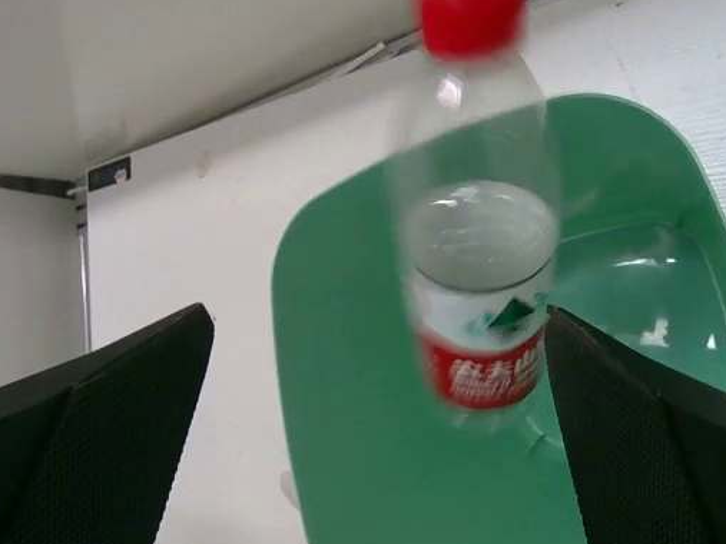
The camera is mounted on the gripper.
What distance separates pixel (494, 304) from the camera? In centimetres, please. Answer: 18.5 cm.
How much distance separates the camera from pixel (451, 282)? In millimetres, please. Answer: 189 mm.
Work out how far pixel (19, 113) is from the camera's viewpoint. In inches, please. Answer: 25.7 in.
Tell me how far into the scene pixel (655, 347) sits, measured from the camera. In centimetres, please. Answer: 40.0 cm.
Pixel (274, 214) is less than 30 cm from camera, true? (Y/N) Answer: N.
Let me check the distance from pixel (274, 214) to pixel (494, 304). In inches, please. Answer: 19.2 in.
